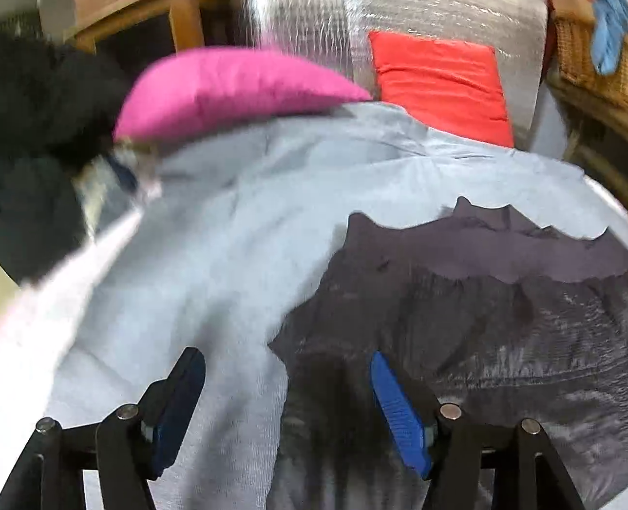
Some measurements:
camera to the light blue-grey bed cover at column 215, row 281 distance pls
Round it. The light blue-grey bed cover at column 215, row 281 sits 28 centimeters from the camera.
Work out how much farther the pink pillow at column 234, row 91 lies from the camera than the large dark grey garment at column 506, row 330 does. Round it. The depth of the pink pillow at column 234, row 91 exceeds that of the large dark grey garment at column 506, row 330 by 17 centimeters.
what is distance of the red cushion at column 443, row 82 to the camera
Round it. The z-distance from the camera to the red cushion at column 443, row 82 is 64 centimeters.
